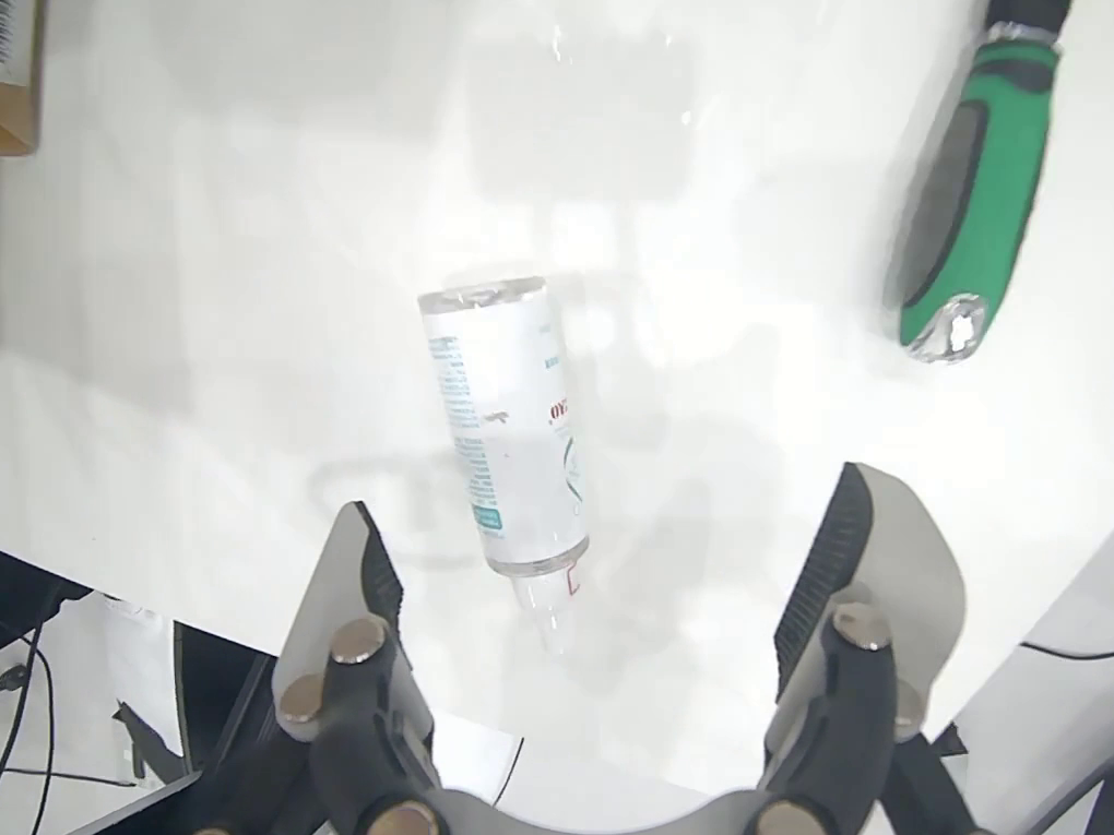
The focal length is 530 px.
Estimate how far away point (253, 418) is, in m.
0.21
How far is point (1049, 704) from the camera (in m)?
0.95
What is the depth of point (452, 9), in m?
0.15
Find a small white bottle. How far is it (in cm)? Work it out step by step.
Pixel: (509, 432)
Endpoints: (463, 474), (578, 449)
Size in the image = √((578 − 463)² + (474 − 449)²) = 118 px
Physical size ≈ 4.0 cm
Distance from the camera = focal length × physical size ÷ size in the image = 530 × 4.0 ÷ 118 = 18.0 cm
